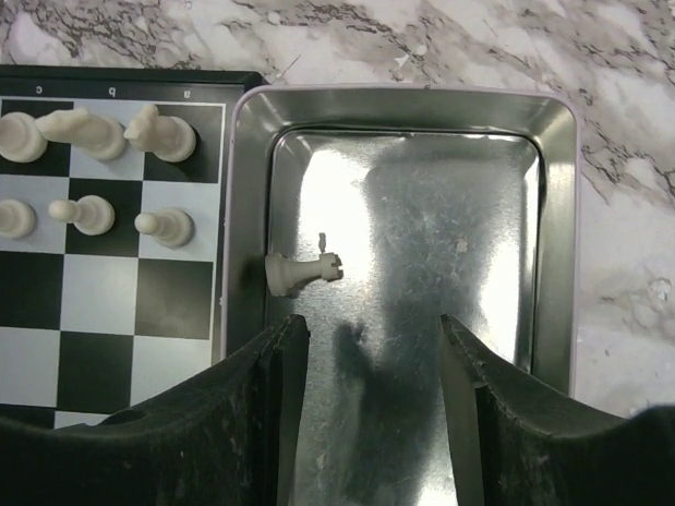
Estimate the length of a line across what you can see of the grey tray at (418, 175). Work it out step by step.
True size ~ 12.9 cm
Edge pixels: (223, 301), (573, 308)
Apparent size = sqrt((573 - 223)**2 + (308 - 301)**2) = 350 px
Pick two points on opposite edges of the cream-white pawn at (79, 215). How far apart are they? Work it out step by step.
True size ~ 2.2 cm
Edge pixels: (50, 215), (113, 215)
Apparent size = 113 - 50 = 63 px
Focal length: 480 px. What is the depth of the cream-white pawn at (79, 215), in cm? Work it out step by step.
Depth = focal length * true size / apparent size = 480 * 2.2 / 63 = 16.8 cm
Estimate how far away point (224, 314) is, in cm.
18.4
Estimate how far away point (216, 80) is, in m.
0.19
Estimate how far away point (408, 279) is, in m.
0.20
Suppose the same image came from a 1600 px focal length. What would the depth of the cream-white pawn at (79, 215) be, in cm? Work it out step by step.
Depth = focal length * true size / apparent size = 1600 * 2.2 / 63 = 55.9 cm
